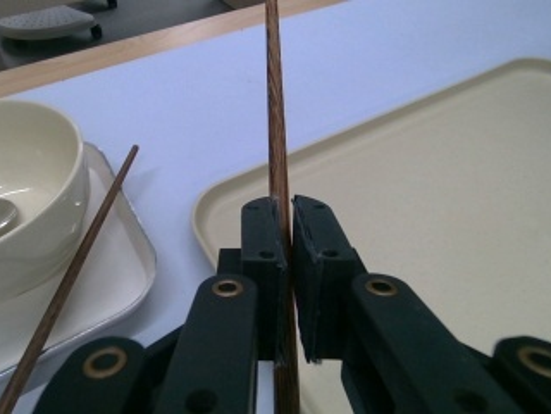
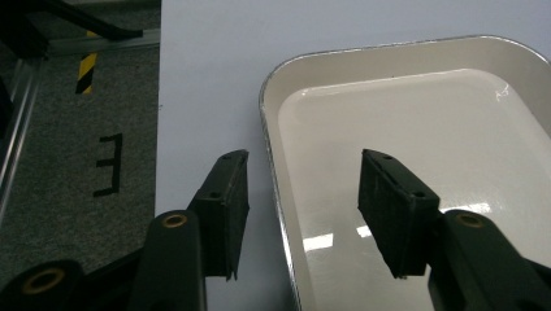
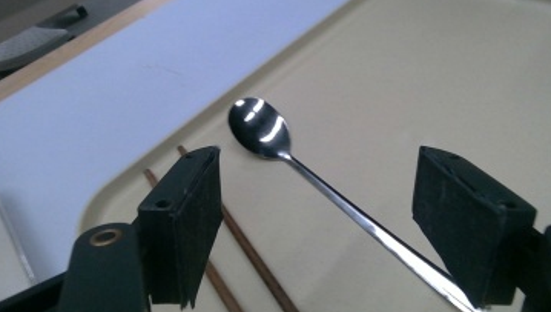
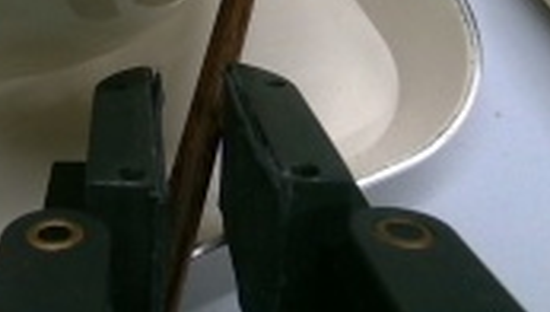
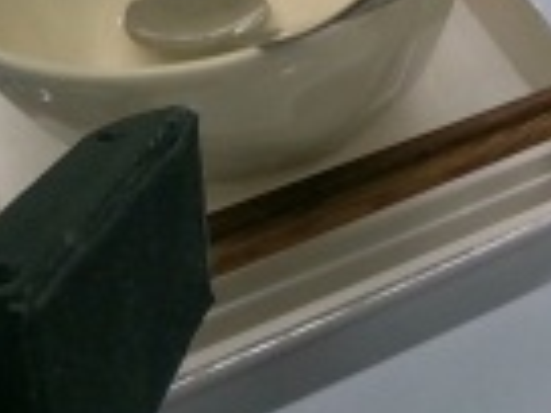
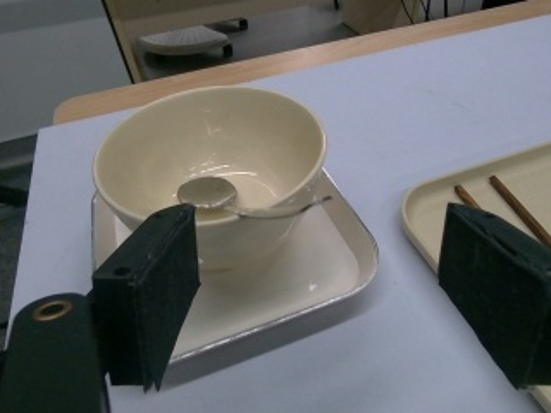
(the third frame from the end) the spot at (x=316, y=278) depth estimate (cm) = 8
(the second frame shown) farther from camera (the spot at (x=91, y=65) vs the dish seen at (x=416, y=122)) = spot at (x=91, y=65)
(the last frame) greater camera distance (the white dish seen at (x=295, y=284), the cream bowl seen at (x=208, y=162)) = cream bowl
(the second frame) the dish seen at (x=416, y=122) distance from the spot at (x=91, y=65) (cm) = 116
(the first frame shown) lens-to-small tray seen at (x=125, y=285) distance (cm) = 20
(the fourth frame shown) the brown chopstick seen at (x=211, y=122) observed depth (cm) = 10
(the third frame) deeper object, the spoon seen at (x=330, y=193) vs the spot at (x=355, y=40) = spot at (x=355, y=40)
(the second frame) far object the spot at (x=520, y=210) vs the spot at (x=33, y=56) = spot at (x=33, y=56)
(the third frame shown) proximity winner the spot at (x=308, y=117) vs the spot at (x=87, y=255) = spot at (x=87, y=255)
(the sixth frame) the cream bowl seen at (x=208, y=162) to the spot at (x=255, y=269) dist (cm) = 8
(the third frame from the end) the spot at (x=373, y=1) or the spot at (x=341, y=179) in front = spot at (x=341, y=179)
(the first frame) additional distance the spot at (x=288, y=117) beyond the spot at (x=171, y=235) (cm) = 8
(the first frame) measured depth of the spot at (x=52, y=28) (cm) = 147
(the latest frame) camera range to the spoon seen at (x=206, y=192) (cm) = 24
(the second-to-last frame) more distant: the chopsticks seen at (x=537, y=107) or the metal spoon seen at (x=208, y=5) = metal spoon
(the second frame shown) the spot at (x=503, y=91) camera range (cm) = 15
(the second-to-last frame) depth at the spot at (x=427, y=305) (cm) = 19
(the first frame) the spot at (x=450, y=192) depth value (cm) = 26
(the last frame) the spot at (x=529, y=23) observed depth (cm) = 45
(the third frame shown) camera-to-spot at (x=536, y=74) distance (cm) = 22
